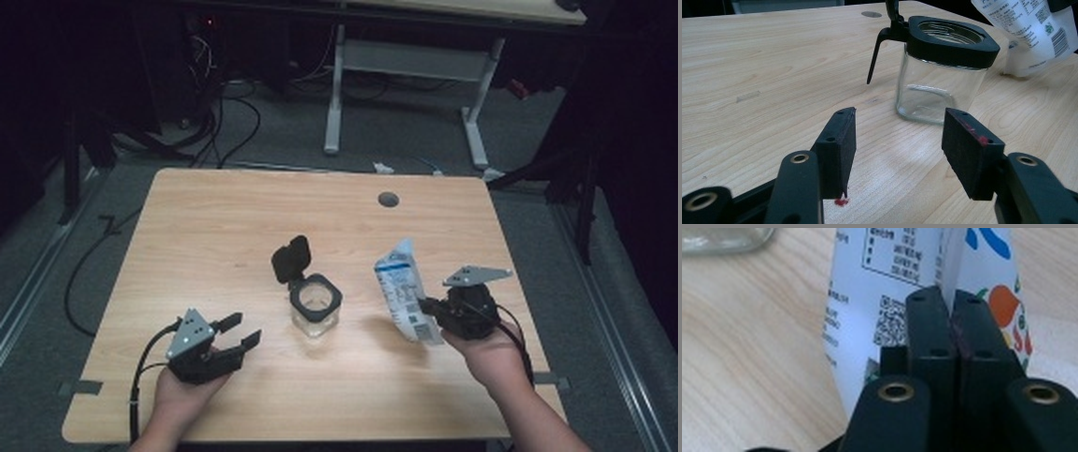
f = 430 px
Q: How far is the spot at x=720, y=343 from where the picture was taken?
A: 22.2 centimetres.
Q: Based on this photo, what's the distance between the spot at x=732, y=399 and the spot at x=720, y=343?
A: 3.1 centimetres.
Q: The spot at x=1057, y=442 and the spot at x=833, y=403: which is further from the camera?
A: The spot at x=833, y=403.
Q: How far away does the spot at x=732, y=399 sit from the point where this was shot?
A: 20.9 centimetres.
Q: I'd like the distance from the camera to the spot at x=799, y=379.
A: 21.0 centimetres.
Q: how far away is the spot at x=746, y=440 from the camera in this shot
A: 20.1 centimetres.
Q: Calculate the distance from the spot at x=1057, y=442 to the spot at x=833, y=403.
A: 15.1 centimetres.
